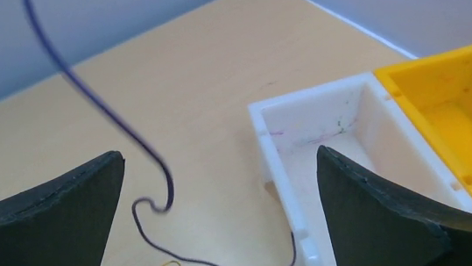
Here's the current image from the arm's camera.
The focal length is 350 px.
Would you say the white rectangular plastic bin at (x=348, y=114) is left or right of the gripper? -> Pretty sure it's right.
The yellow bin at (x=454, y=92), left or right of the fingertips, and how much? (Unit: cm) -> Just about 24 cm to the right.
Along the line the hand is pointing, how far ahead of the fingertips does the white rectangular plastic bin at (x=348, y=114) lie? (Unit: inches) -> 5 in or so.
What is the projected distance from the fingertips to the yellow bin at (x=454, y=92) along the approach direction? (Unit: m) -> 0.16 m from the fingertips.
